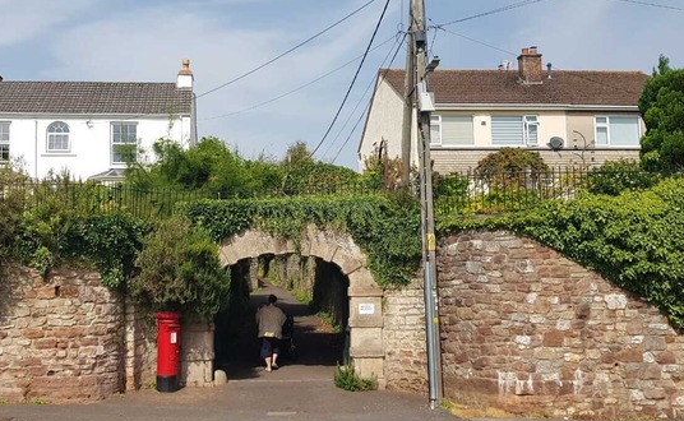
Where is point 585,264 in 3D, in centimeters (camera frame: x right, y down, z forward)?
(430, 96, 1270)

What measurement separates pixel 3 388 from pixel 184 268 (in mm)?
3672

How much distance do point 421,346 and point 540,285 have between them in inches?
105

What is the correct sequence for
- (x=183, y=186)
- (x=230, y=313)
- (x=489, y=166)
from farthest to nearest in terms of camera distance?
(x=489, y=166) > (x=230, y=313) > (x=183, y=186)

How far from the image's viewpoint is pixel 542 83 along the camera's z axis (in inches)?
1240

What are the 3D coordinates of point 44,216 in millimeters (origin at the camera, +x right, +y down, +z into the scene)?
(-5204, 100, 12344)

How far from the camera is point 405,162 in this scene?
631 inches

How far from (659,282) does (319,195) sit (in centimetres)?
651

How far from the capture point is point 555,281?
12731mm

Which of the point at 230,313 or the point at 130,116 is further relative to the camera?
the point at 130,116

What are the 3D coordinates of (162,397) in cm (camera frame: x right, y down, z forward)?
(-327, 341, 1293)

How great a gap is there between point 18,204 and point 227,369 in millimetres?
6029

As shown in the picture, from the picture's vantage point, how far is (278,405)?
12.8 meters

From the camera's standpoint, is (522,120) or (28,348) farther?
(522,120)

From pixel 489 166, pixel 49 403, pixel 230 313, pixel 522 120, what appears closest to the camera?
pixel 49 403

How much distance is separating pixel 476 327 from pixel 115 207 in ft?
23.2

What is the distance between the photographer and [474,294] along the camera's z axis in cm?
1318

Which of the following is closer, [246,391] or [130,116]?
[246,391]

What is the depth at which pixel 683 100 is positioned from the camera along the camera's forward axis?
1813 cm

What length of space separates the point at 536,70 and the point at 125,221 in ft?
76.7

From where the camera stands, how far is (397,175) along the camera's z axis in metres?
17.0

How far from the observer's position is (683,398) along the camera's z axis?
12.4 meters

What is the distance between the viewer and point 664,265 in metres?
12.2
